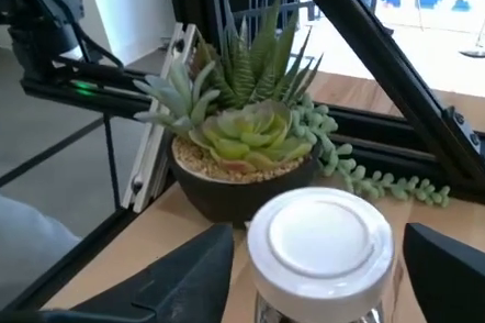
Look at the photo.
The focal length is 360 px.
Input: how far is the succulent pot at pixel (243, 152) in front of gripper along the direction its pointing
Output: The succulent pot at pixel (243, 152) is 96 millimetres ahead.
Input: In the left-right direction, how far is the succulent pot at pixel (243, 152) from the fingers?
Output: Maybe 35 millimetres left.
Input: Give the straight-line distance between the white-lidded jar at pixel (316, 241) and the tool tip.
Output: About 4 millimetres from the white-lidded jar at pixel (316, 241).
